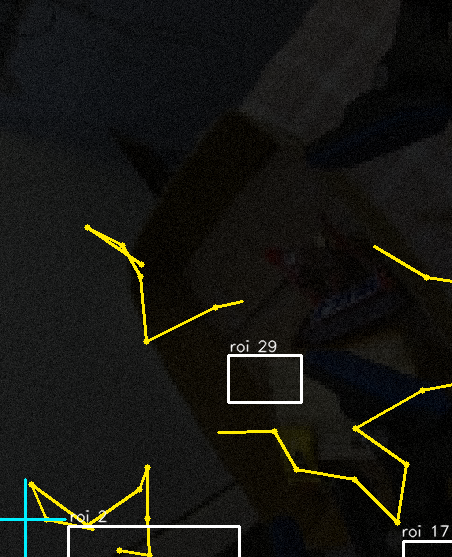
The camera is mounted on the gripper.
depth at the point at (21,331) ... 26.6 cm
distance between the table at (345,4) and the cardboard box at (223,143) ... 14.0 cm
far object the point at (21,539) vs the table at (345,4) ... the table at (345,4)
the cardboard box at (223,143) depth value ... 21.1 cm
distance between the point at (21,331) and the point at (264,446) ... 21.9 cm
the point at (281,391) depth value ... 21.3 cm
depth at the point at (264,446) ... 24.2 cm
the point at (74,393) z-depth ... 26.0 cm
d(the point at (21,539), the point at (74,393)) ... 13.0 cm
